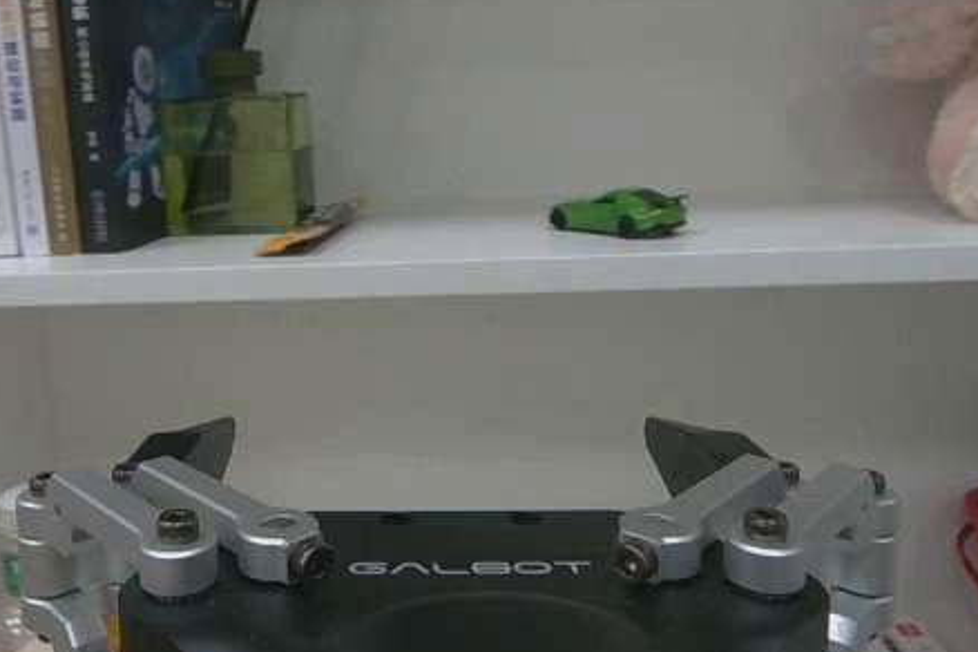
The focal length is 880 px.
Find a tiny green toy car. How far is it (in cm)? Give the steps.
Position in the image: (628, 211)
Opposite edges: (550, 213), (686, 213)
Size in the image = 686 − 550 = 136 px
Actual size ≈ 7.8 cm
Depth = focal length × actual size ÷ size in the image = 880 × 7.8 ÷ 136 = 50.5 cm
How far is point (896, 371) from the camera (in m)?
0.655
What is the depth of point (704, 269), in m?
0.425
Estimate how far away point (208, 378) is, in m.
0.723
